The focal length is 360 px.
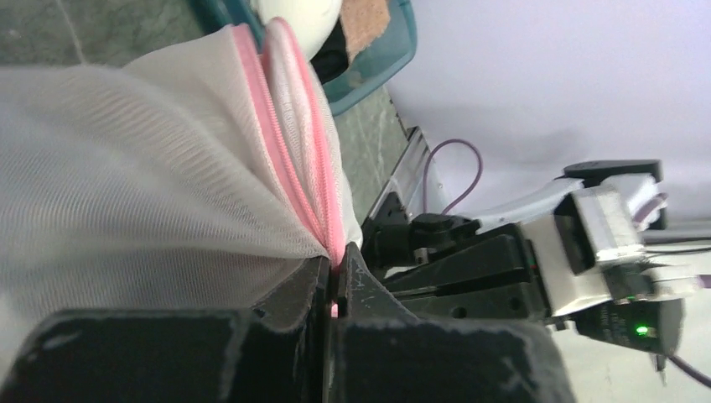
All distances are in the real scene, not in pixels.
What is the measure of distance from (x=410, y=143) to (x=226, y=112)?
586mm

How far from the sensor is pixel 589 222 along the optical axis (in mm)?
182

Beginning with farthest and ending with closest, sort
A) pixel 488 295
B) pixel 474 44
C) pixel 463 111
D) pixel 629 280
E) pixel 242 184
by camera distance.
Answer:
pixel 463 111 → pixel 474 44 → pixel 488 295 → pixel 629 280 → pixel 242 184

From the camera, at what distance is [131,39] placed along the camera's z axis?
29.1cm

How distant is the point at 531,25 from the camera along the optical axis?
0.529m

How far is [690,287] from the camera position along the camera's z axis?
175 mm

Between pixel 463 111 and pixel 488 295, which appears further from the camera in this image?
pixel 463 111

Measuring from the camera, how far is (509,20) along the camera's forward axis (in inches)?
21.08

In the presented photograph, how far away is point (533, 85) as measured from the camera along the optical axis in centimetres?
57.9

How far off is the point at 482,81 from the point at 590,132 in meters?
0.194

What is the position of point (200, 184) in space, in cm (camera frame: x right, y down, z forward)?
(-5.2, -0.7, 12.3)

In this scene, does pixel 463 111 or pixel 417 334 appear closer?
pixel 417 334

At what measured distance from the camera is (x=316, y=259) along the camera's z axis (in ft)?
0.382

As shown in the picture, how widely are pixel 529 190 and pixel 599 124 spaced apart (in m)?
0.171

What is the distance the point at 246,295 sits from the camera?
0.130 m

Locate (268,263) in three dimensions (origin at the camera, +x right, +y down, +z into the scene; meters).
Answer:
(-0.030, 0.021, 0.128)

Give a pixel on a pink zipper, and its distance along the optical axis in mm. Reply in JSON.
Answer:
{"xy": [274, 139], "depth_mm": 129}

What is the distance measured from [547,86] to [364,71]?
30.9 centimetres
